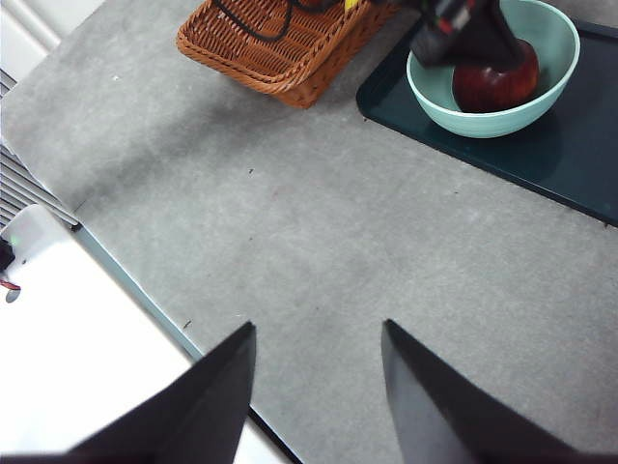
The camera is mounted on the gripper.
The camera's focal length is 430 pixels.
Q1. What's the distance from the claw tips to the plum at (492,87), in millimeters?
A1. Estimated at 272 mm.

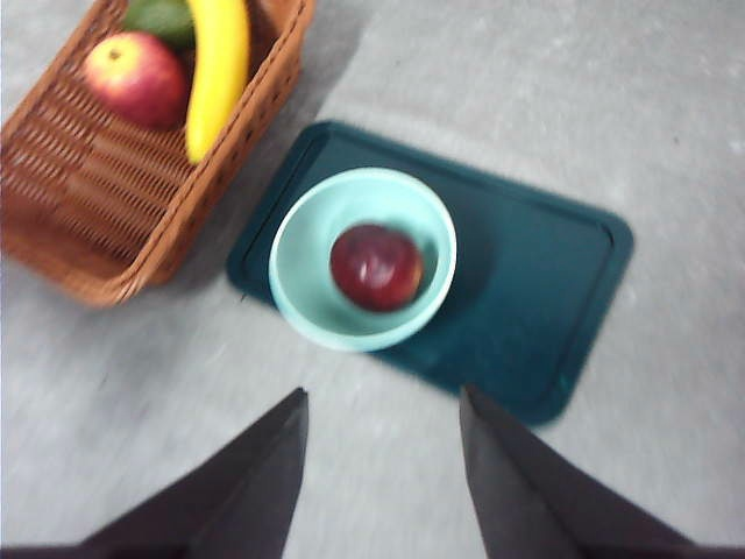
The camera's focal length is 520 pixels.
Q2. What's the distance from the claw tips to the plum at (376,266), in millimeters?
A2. Estimated at 206 mm.

